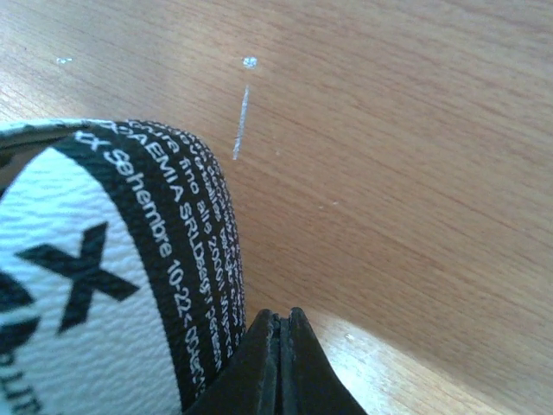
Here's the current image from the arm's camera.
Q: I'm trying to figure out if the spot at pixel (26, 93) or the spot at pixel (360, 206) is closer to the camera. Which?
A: the spot at pixel (360, 206)
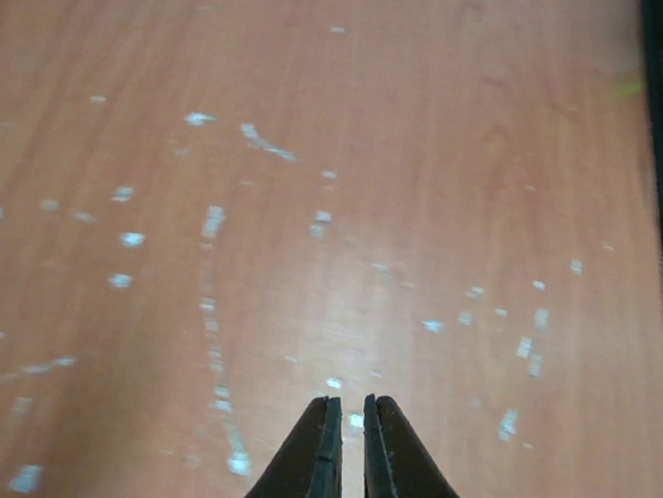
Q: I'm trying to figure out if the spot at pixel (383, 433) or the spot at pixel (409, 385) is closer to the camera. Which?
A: the spot at pixel (383, 433)
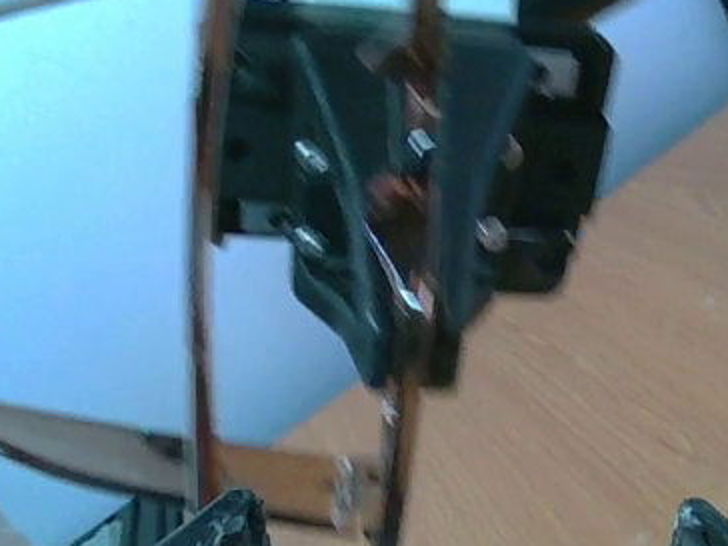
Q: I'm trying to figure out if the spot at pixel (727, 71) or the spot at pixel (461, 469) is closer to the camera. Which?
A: the spot at pixel (461, 469)
